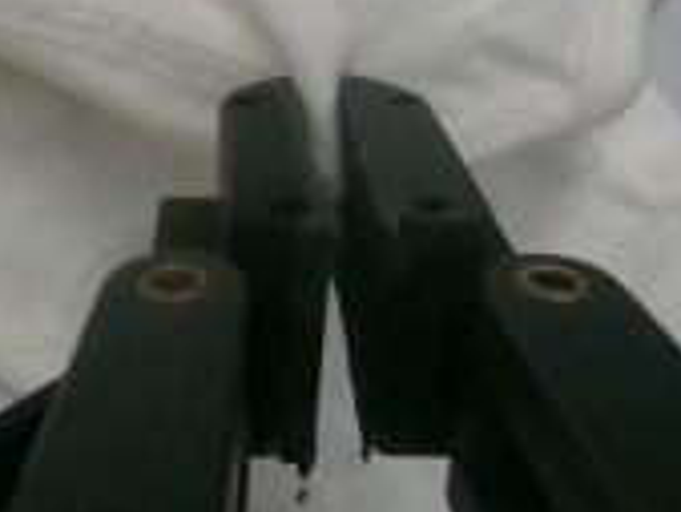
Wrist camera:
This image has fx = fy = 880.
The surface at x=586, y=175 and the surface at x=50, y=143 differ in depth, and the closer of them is the surface at x=50, y=143.
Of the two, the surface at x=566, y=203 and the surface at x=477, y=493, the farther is the surface at x=566, y=203.
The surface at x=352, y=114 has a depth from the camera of 4.0 inches.
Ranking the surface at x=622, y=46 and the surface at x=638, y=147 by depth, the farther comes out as the surface at x=638, y=147.
